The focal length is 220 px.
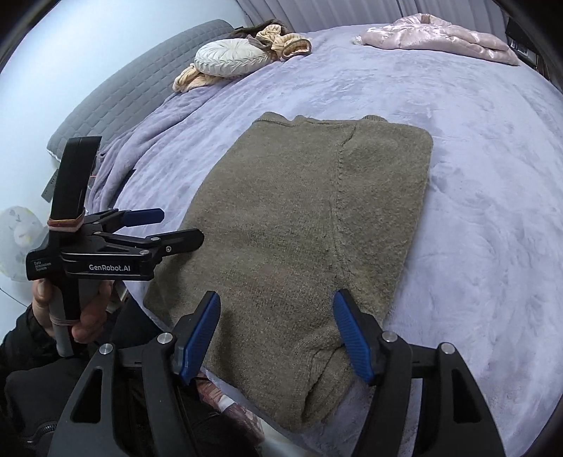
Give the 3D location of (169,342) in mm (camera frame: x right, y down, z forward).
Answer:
(-40, 39, 68)

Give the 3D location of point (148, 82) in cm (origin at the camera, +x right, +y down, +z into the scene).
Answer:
(-77.0, -95.5, 87.2)

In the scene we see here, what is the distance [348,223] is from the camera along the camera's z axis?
0.127m

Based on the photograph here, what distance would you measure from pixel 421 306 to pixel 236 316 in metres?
0.120

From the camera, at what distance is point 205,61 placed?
0.652m

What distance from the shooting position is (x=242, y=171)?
7.81 inches

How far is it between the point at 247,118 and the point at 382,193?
379mm

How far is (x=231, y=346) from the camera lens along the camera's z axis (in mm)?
123

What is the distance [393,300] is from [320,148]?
0.451 feet

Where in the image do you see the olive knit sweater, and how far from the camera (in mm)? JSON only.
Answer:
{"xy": [302, 239], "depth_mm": 137}

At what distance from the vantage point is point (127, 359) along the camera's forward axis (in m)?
0.060

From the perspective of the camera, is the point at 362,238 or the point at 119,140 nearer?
the point at 362,238

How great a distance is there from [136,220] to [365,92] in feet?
1.299

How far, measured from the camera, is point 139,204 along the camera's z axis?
39.6cm

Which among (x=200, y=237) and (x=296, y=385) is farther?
(x=200, y=237)

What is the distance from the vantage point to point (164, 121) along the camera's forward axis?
688 millimetres

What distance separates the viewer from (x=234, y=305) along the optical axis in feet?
0.440

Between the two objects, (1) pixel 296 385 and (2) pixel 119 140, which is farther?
(2) pixel 119 140
